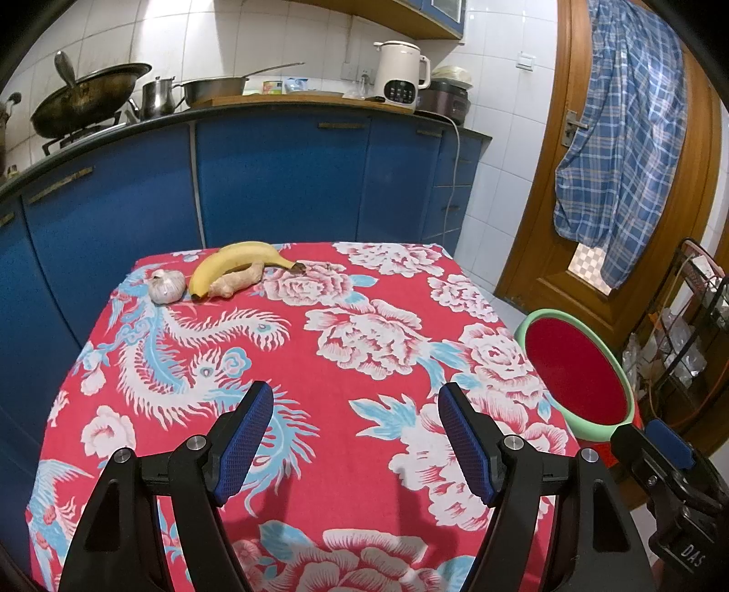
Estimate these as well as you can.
Point 186,98 — depth in centimeters? Use a full sentence. Measured from the camera, point 186,98 is 50.2cm away.
Measure the straight-line distance from point 541,213 to point 419,222. I need it in centimeters. Use a full sentence. In the real scene, point 541,213 and point 419,222 are separated by 59.3cm, point to point.
How far is point 479,94 from point 186,98 in centimeters? Use a full sentence. The real-world distance between point 479,94 and point 186,98 is approximately 124.6cm.
distance point 360,432 and point 573,308
I need it in centimeters. Use a full sentence. The distance of point 360,432 from point 573,308 is about 134.3cm.
Figure out the depth difference between point 573,308 and the closer point 360,432
I need it in centimeters. Use a full sentence. The difference in camera distance, point 573,308 minus point 360,432, is 85.0cm.
Report the depth value at point 479,94. I need it in centimeters. Use a full sentence. From the lens, point 479,94 is about 96.6cm away.
Along the viewing direction, how far away is point 403,201 in centimeters? Use a full sentence. Measured from the camera, point 403,201 is 93.0cm away.
Range to point 541,213 in centimeters? Use a full sentence. By my estimate, point 541,213 is 102.6cm from the camera.
